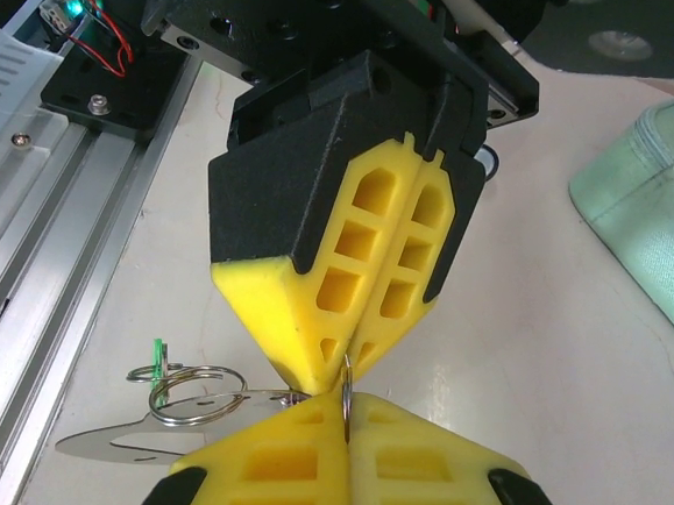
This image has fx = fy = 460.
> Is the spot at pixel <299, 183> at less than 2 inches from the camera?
no
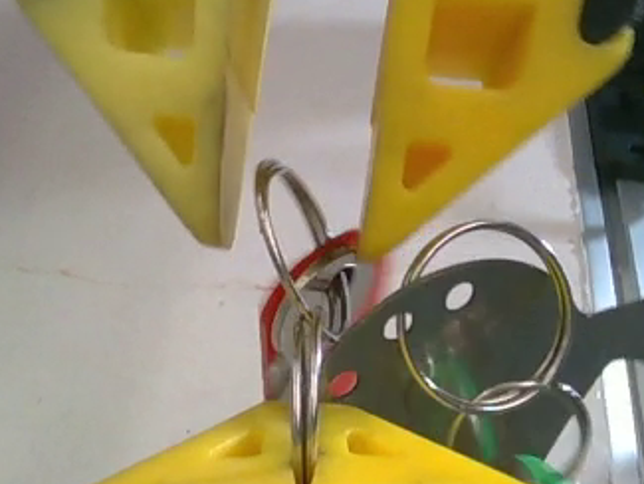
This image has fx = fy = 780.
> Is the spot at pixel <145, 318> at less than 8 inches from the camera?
no
